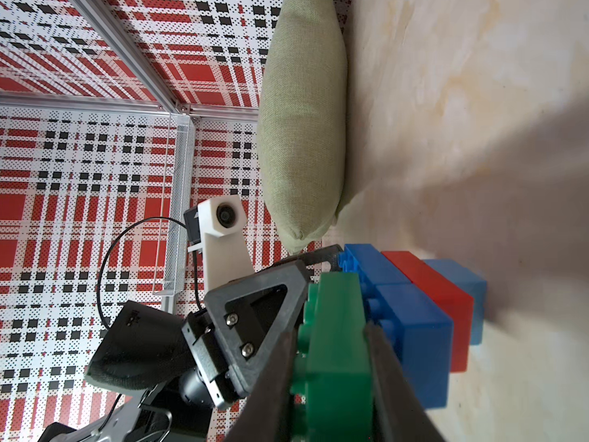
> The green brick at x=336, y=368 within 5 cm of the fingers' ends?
yes
